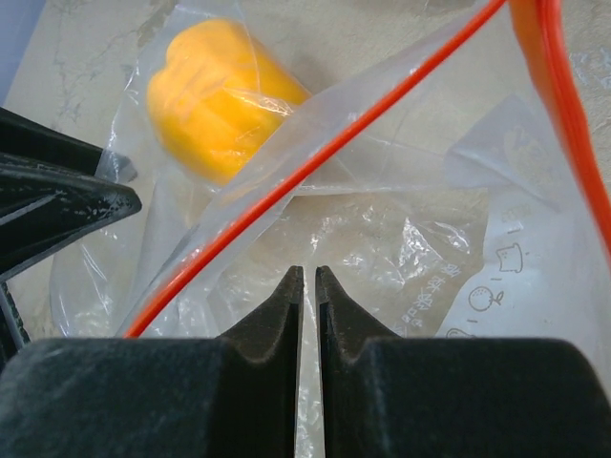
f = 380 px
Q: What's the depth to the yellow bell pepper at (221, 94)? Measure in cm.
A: 16
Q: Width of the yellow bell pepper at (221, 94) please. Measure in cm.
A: 7
